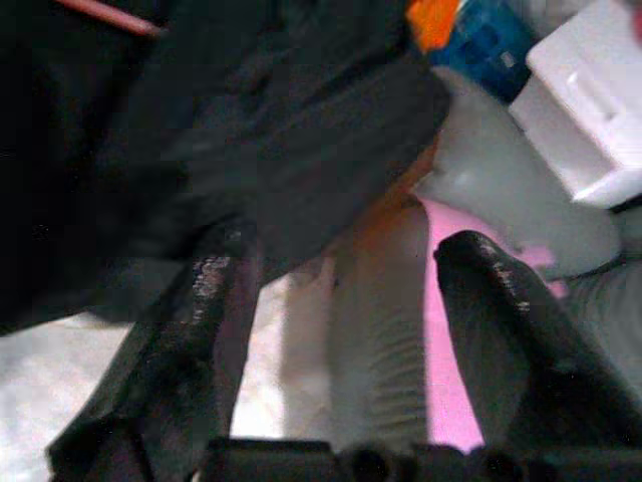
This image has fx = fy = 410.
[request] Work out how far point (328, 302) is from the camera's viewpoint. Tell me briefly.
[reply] The range from the camera to point (328, 302) is 1012mm.
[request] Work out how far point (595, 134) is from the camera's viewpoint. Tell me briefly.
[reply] The range from the camera to point (595, 134) is 799mm.
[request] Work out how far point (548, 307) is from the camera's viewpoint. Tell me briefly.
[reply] The range from the camera to point (548, 307) is 67mm.
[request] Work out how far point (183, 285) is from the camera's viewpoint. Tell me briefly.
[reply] The range from the camera to point (183, 285) is 71mm.
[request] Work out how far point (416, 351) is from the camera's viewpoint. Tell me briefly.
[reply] The range from the camera to point (416, 351) is 619mm.
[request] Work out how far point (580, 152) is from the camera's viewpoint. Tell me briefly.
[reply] The range from the camera to point (580, 152) is 846mm.
